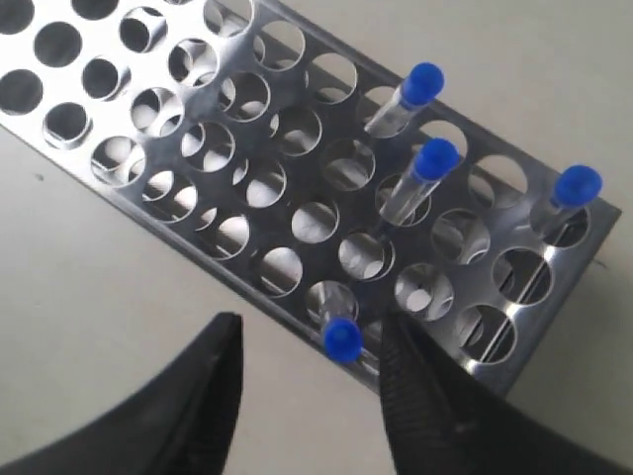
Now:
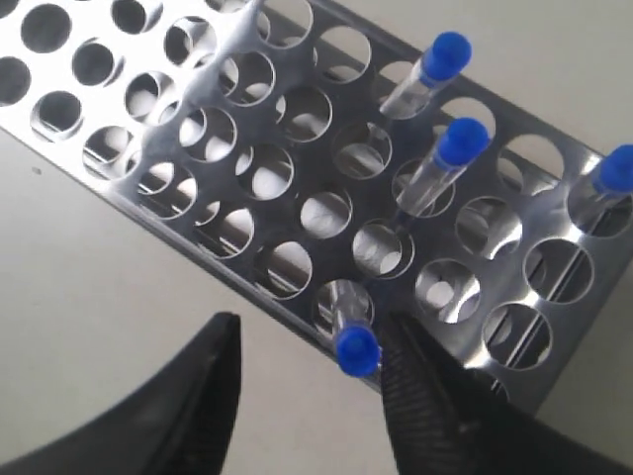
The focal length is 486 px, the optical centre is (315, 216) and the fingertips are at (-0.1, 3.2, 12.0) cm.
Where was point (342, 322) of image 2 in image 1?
[329, 318]
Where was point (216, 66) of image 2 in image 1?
[215, 85]
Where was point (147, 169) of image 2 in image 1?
[150, 177]
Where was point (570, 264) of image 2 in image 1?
[533, 271]
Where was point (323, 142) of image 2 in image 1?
[313, 157]
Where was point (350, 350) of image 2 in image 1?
[336, 339]
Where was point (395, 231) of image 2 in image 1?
[378, 240]
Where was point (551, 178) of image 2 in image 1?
[517, 194]
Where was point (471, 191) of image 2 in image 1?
[445, 204]
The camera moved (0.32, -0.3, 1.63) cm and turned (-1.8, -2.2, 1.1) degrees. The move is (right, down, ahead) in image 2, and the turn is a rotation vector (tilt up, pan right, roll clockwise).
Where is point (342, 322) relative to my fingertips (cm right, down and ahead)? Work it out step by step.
Same point in image 1: (329, 318)
Lens distortion: small
Corrected for the turn = (329, 318) rotated by (1.8, 2.2, -1.1) degrees = (349, 302)
Parallax in y = 302 - 322 = -20 px
Pixels from centre = 302 - 216 = 86 px
Depth = (focal length * move down - pixels from centre * move ahead) / parallax = (486 * (-0.3) - 86 * 1.63) / (-20) = (-145.8 - 140.18) / (-20) = -285.98 / (-20) = 14.3 cm
Right of the camera = (x - centre x) * depth / focal length = (342 - 315) * 14.3 / 486 = 0.8 cm
Down from the camera = (y - centre y) * depth / focal length = (322 - 216) * 14.3 / 486 = 3.1 cm
From the fingertips = (right, down, depth) - fingertips = (0.8, 3.1, 14.3) - (-0.1, 3.2, 12.0) = (0.9, -0.1, 2.3) cm
Between the fingers? no
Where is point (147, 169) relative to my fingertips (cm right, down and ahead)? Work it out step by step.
Same point in image 1: (150, 177)
Lens distortion: small
Corrected for the turn = (150, 177) rotated by (1.8, 2.2, -1.1) degrees = (169, 165)
Parallax in x = 169 - 147 = 22 px
Pixels from centre = 169 - 315 = -146 px
Depth = (focal length * move right - pixels from centre * move ahead) / parallax = (486 * 0.32 - (-146) * 1.63) / 22 = (155.52 - (-237.98)) / 22 = 393.5 / 22 = 17.9 cm
Right of the camera = (x - centre x) * depth / focal length = (147 - 315) * 17.9 / 486 = -6.2 cm
Down from the camera = (y - centre y) * depth / focal length = (169 - 216) * 17.9 / 486 = -1.7 cm
From the fingertips = (right, down, depth) - fingertips = (-6.2, -1.7, 17.9) - (-0.1, 3.2, 12.0) = (-6.1, -4.9, 5.9) cm
Between the fingers? no
